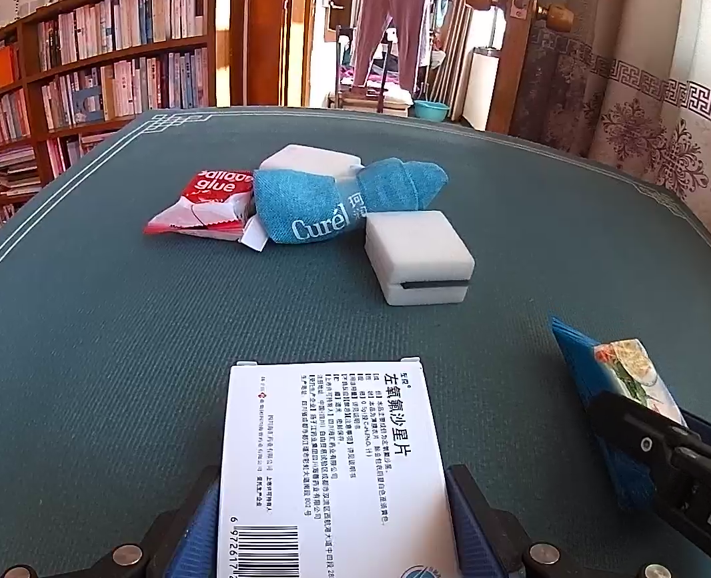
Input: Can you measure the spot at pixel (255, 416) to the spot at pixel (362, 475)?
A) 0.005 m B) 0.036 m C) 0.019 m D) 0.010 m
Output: B
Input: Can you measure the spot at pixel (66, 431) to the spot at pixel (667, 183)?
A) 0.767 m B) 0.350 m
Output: A
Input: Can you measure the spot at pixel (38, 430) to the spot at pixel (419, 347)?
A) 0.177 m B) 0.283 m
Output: A
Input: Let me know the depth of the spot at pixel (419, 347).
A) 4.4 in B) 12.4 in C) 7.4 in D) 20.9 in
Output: C
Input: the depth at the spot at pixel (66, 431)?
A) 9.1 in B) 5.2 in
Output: B
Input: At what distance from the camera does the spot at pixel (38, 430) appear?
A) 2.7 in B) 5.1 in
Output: B
